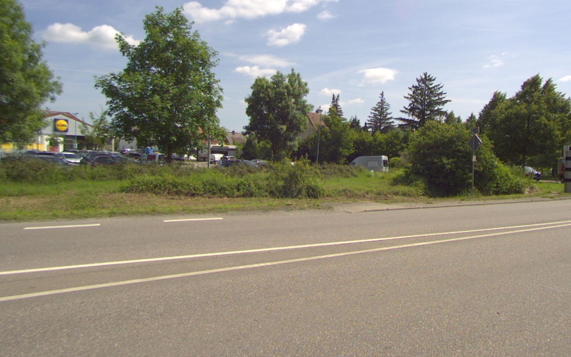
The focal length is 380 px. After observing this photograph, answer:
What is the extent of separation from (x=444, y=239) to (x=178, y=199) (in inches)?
385

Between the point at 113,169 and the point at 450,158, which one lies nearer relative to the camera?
the point at 113,169

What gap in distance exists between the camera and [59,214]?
10215 mm

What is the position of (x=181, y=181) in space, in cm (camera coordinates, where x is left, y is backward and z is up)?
(432, -1592, -12)

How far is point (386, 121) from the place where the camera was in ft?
241

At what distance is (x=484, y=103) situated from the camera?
42.4m

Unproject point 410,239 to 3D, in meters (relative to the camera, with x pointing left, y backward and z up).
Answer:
(-2.54, -7.74, -1.18)

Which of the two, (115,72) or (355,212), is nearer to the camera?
(355,212)

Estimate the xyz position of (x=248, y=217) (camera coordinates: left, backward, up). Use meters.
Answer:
(0.99, -10.42, -1.00)

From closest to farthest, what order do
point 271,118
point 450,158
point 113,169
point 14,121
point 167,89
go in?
point 14,121, point 113,169, point 167,89, point 450,158, point 271,118

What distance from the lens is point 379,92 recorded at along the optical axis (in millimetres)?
74484

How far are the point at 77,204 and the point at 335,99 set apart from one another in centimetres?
6738

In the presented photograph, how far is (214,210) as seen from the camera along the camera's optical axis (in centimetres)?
1156

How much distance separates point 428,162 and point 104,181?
63.2 ft

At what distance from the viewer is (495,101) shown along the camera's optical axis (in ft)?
135

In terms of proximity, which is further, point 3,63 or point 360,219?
point 3,63

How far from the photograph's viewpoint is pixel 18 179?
14.4 metres

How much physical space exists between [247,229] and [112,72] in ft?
55.1

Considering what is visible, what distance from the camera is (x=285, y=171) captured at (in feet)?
60.4

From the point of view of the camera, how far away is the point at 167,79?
66.7 feet

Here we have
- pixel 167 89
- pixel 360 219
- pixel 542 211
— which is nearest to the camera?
pixel 360 219

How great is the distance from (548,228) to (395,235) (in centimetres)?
425

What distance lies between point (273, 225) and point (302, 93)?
2160 centimetres
